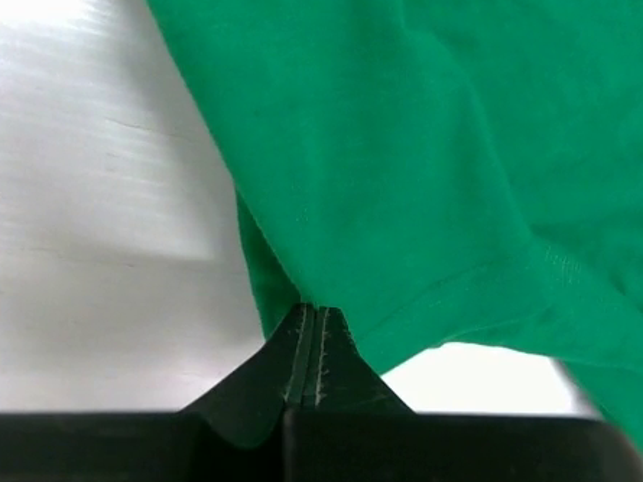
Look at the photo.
Query: So how far away from us is the cloth located at (493, 120) in this picture?
[1] 19.4 cm
[2] 13.6 cm
Result: [1]
Query: For this image, is the surface at (431, 361) less than 60 cm away from the camera?
[1] No
[2] Yes
Result: [2]
Query: Tell me how far into the scene the surface at (29, 263) sits, measured from the camera.
[1] 37.3 cm
[2] 16.5 cm
[3] 56.0 cm
[4] 24.8 cm
Result: [2]
Query: Depth estimate for the surface at (367, 31), please.
[1] 16.5 cm
[2] 8.7 cm
[3] 31.0 cm
[4] 4.6 cm
Result: [1]
Query: Which object has the greater depth, the surface at (237, 38) or the surface at (330, 329)?
[1] the surface at (330, 329)
[2] the surface at (237, 38)
Result: [2]
